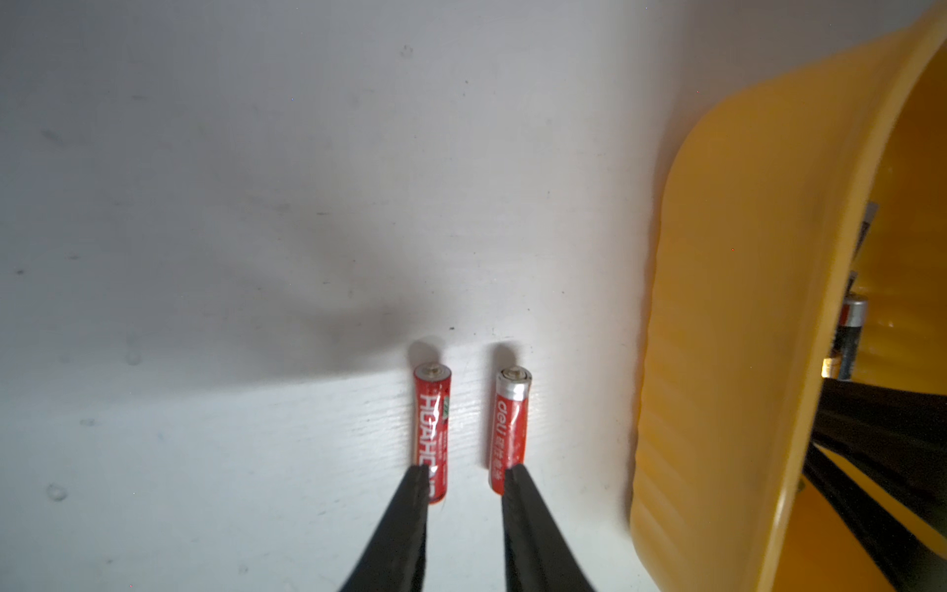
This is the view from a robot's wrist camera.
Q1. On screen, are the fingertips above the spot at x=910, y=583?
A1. Yes.

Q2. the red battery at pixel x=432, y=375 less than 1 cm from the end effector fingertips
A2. No.

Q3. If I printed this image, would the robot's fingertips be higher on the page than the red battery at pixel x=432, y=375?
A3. No.

